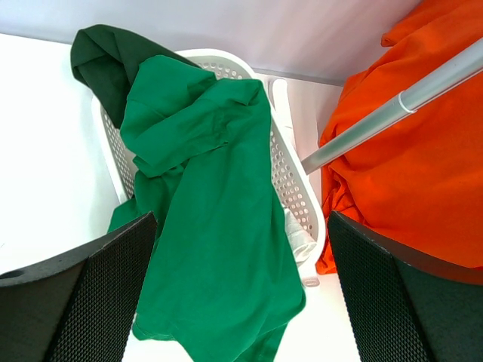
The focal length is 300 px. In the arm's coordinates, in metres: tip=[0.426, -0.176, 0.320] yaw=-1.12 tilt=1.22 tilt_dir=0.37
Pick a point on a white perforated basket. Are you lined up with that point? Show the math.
White perforated basket: at (292, 186)
Spot straight below the gripper: (203, 253)
Offset right in the image ≈ 0.131 m
Offset up in the image ≈ 0.104 m
Image right, in the arm's axes = (cos(yaw), sin(yaw)) = (cos(-1.12), sin(-1.12)) = (0.436, -0.900)
Image up, in the arm's axes = (-sin(yaw), cos(yaw)) = (0.900, 0.436)
Move = offset right × image right + offset up × image up = 0.131 × (0.436, -0.900) + 0.104 × (0.900, 0.436) = (0.151, -0.073) m
Target = tip + move = (0.426, -0.176) + (0.151, -0.073) = (0.577, -0.249) m
Distance to move = √(0.151² + (-0.073)²) = 0.168 m
Lined up (within 0.02 m)? 0.168 ≥ 0.02, so no
